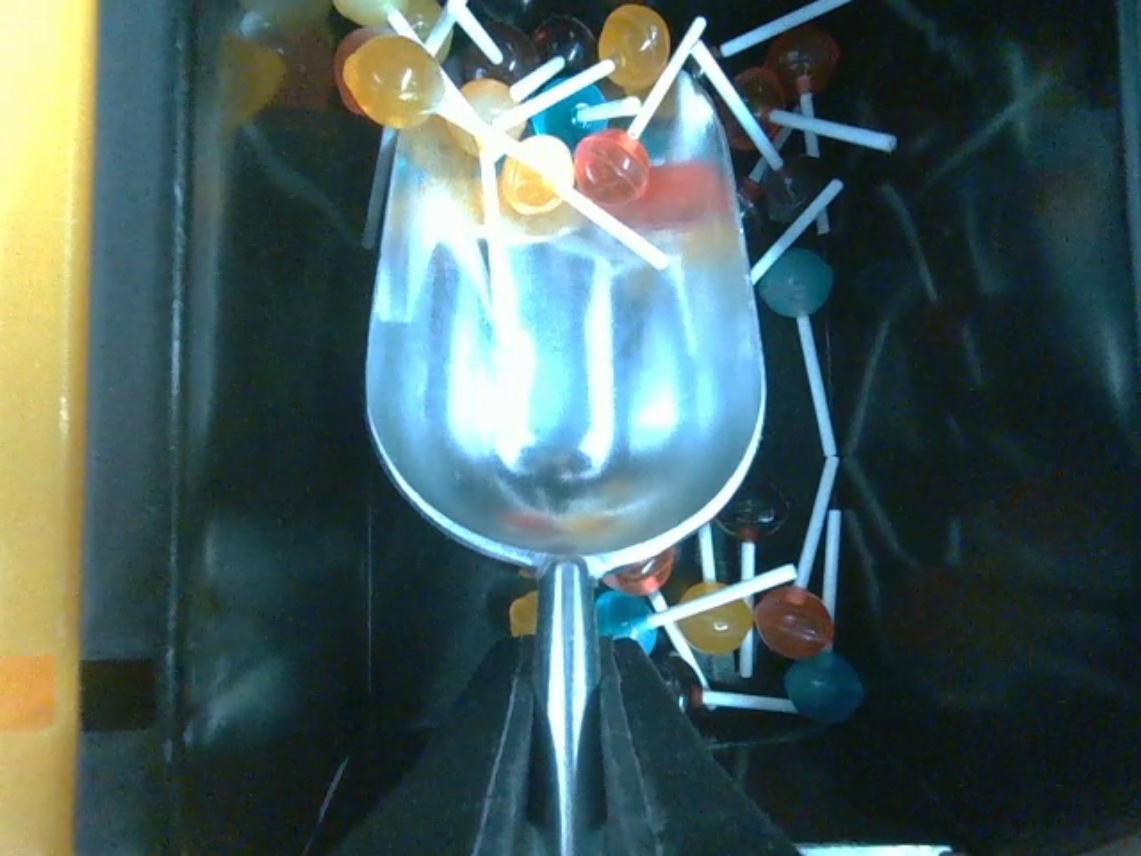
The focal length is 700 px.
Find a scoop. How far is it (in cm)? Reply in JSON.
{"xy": [567, 402], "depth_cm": 11.6}
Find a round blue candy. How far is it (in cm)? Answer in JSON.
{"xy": [794, 286], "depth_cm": 14.3}
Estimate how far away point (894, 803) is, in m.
0.119
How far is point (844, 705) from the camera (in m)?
0.137
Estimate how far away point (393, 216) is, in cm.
11.9
